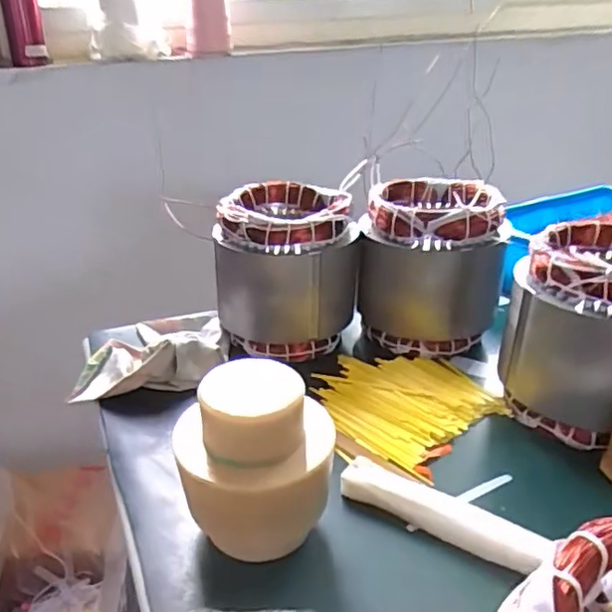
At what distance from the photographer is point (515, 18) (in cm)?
131.7

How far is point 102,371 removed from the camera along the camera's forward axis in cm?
64.0

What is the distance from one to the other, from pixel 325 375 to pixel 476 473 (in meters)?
0.178

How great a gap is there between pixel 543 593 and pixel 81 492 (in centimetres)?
100.9

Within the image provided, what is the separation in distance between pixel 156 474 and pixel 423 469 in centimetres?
22.7

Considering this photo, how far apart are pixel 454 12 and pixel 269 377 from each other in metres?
1.064

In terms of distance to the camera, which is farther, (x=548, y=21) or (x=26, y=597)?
(x=548, y=21)

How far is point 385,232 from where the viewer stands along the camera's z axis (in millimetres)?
651

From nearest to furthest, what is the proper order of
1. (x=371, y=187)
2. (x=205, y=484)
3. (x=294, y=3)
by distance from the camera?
(x=205, y=484)
(x=371, y=187)
(x=294, y=3)

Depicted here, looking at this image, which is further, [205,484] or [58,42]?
[58,42]

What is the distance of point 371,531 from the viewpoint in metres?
0.481

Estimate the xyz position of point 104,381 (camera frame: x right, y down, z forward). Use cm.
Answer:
(-21.3, 8.0, 63.5)

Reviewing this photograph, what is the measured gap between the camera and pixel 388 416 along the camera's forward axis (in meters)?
0.581

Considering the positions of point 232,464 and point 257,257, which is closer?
point 232,464

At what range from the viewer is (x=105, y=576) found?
3.203ft

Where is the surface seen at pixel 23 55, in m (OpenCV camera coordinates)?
(-0.427, -0.378, 0.924)

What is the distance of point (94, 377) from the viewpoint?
63.6 centimetres

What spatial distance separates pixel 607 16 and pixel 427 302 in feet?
3.175

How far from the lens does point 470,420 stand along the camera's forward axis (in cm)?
58.4

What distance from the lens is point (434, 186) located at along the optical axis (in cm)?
73.2

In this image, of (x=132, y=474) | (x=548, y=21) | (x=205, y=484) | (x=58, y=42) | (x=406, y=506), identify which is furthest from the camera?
(x=548, y=21)

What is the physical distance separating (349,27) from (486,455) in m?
0.907

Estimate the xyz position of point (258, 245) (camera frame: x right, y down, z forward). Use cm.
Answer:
(-4.8, -5.9, 61.5)
